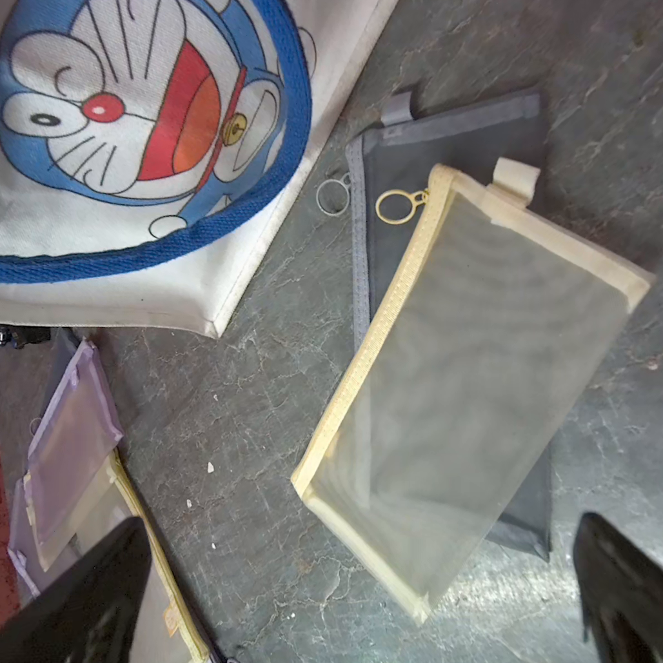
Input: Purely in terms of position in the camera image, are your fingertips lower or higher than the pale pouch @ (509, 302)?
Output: Lower.
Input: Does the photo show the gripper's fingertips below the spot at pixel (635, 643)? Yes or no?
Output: No.
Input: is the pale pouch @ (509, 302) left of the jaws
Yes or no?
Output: No.
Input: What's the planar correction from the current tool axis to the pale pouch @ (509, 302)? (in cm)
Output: right: 8 and down: 2
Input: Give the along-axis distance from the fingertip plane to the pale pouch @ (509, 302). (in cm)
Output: 15
